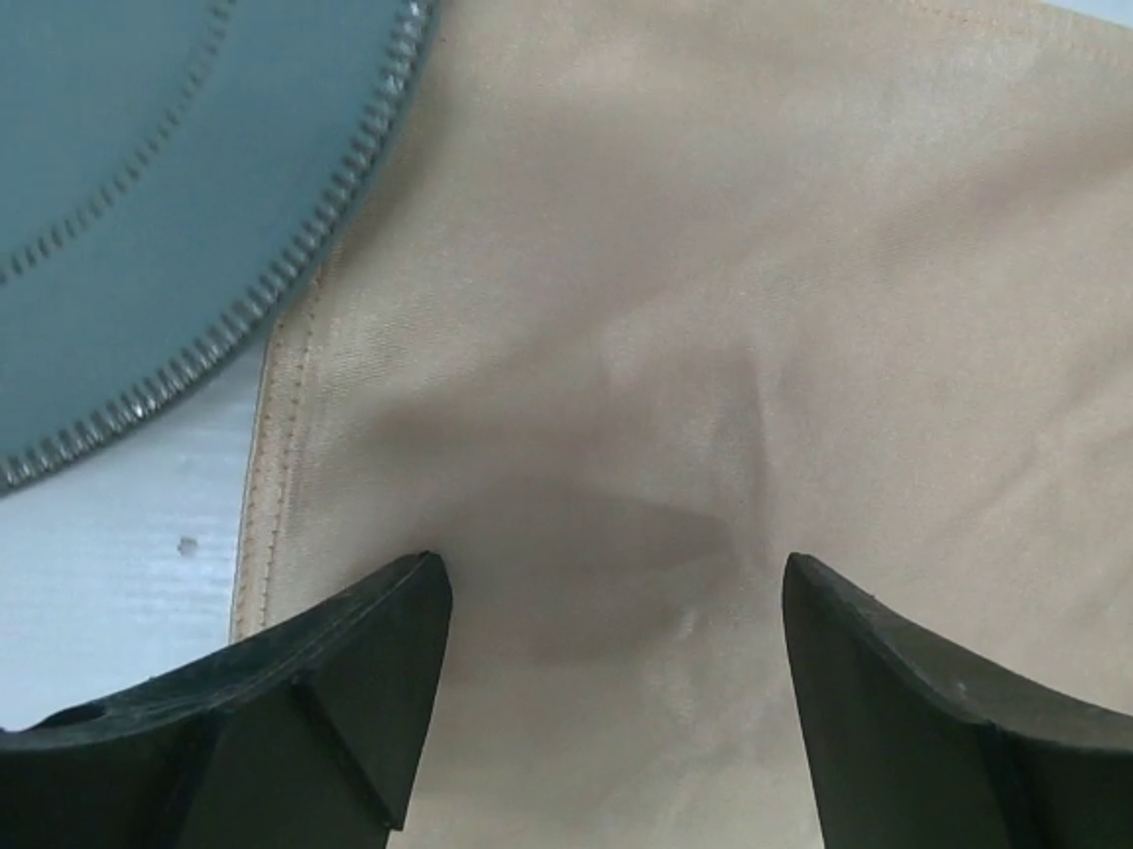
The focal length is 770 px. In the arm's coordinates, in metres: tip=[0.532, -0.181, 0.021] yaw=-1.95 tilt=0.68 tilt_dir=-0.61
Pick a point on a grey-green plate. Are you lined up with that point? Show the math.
Grey-green plate: pixel (193, 146)
Going straight down, the gripper lands at: (609, 549)
Offset right in the image ≈ -0.065 m
Offset up in the image ≈ 0.072 m
Image right, in the arm's axes = (cos(yaw), sin(yaw)) = (cos(-1.95), sin(-1.95)) = (-0.370, -0.929)
Image up, in the arm's axes = (-sin(yaw), cos(yaw)) = (0.929, -0.370)
Move = offset right × image right + offset up × image up = -0.065 × (-0.370, -0.929) + 0.072 × (0.929, -0.370) = (0.091, 0.034) m
Goal = tip + move = (0.532, -0.181) + (0.091, 0.034) = (0.623, -0.147) m
Distance to move = √(0.091² + 0.034²) = 0.097 m
Lined up (within 0.02 m)? 0.097 ≥ 0.02, so no
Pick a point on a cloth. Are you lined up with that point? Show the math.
Cloth: pixel (705, 289)
Going straight down, the gripper lands at: (609, 549)
Offset right in the image ≈ 0.018 m
Offset up in the image ≈ 0.051 m
Image right, in the arm's axes = (cos(yaw), sin(yaw)) = (cos(-1.95), sin(-1.95)) = (-0.370, -0.929)
Image up, in the arm's axes = (-sin(yaw), cos(yaw)) = (0.929, -0.370)
Move = offset right × image right + offset up × image up = 0.018 × (-0.370, -0.929) + 0.051 × (0.929, -0.370) = (0.041, -0.036) m
Goal = tip + move = (0.532, -0.181) + (0.041, -0.036) = (0.573, -0.217) m
Distance to move = √(0.041² + (-0.036)²) = 0.055 m
Lined up (within 0.02 m)? 0.055 ≥ 0.02, so no
